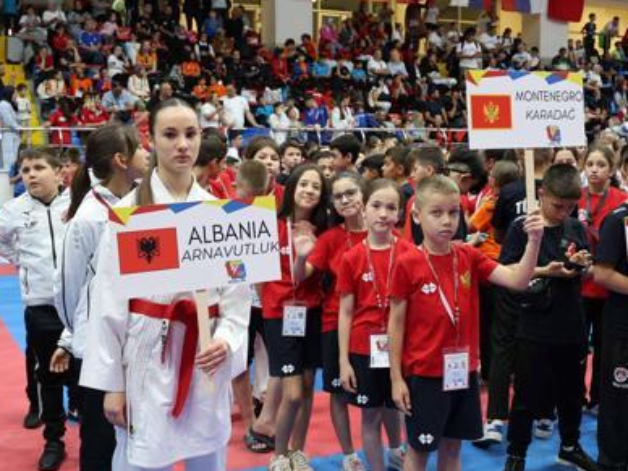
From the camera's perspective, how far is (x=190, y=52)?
1722 centimetres

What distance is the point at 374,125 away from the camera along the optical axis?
16.8 meters

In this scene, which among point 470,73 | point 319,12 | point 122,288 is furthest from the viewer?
point 319,12

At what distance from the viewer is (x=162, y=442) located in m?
2.86

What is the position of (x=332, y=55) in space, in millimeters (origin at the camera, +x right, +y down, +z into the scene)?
(442, -4344, 19437)

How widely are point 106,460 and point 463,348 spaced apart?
1.68 m

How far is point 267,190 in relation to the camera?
14.5 feet

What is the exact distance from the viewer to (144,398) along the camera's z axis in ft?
9.34

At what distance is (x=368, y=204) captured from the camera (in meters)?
3.73

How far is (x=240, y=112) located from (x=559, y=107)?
11.3 m

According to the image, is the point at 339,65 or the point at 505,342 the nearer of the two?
the point at 505,342

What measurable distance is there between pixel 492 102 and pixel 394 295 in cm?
114

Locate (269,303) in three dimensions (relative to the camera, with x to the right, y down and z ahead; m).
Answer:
(-0.25, 0.39, 4.50)

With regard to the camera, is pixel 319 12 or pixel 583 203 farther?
pixel 319 12

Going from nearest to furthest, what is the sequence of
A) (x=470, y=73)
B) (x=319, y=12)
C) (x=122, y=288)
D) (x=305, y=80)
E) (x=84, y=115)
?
(x=122, y=288) → (x=470, y=73) → (x=84, y=115) → (x=305, y=80) → (x=319, y=12)

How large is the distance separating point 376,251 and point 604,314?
138 cm

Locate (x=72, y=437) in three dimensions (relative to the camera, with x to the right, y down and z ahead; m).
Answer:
(-1.57, 1.31, 5.08)

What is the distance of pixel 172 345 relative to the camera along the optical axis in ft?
9.36

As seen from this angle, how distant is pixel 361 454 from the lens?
4.65 m

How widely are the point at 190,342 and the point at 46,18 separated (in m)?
15.6

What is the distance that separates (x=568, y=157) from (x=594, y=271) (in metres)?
1.42

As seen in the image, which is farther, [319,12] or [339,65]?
[319,12]

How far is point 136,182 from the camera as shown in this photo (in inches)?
138
